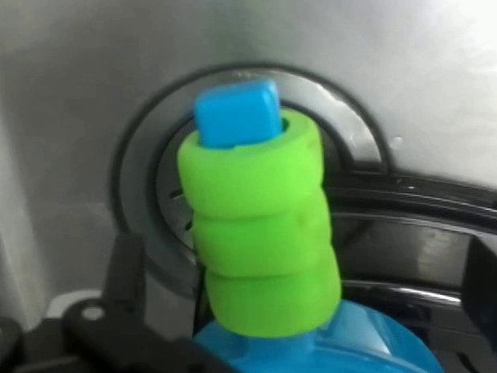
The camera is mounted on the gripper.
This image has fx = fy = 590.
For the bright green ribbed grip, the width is 3.3 cm.
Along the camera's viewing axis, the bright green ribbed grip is 13.1 cm out.
